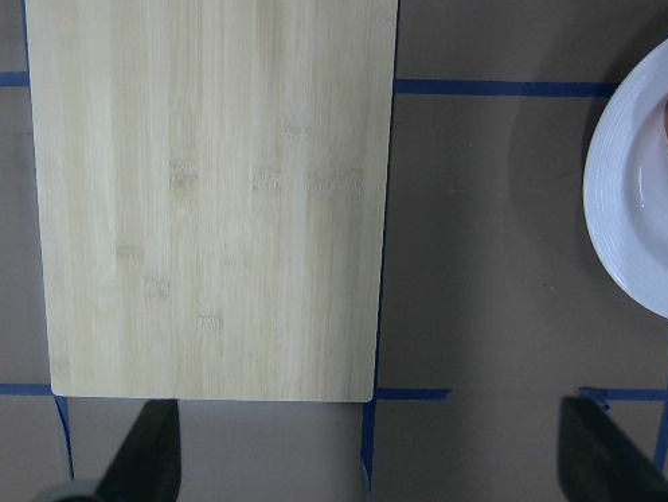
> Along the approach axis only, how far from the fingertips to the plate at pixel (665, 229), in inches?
11.4
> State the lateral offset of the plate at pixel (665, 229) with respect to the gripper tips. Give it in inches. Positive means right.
9.3
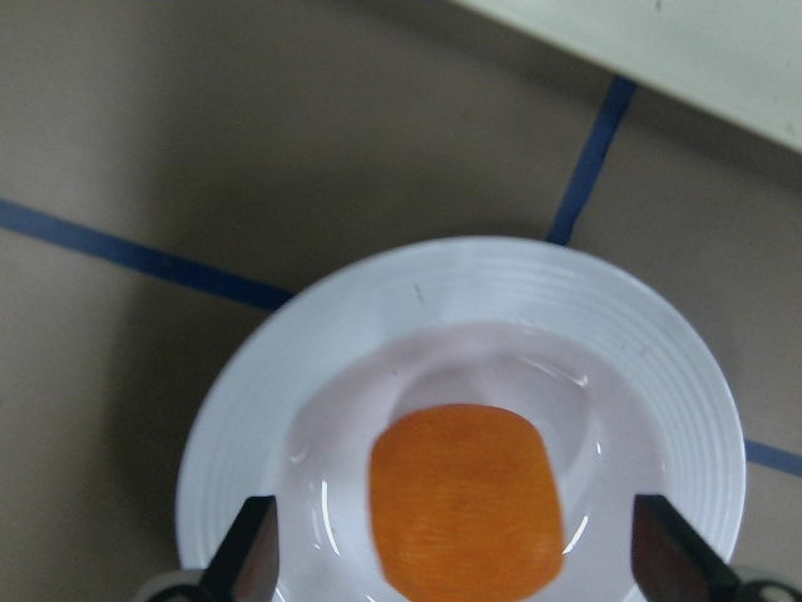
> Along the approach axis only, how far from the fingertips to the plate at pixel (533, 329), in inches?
2.3
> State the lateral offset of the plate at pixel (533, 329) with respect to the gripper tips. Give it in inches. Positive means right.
1.4
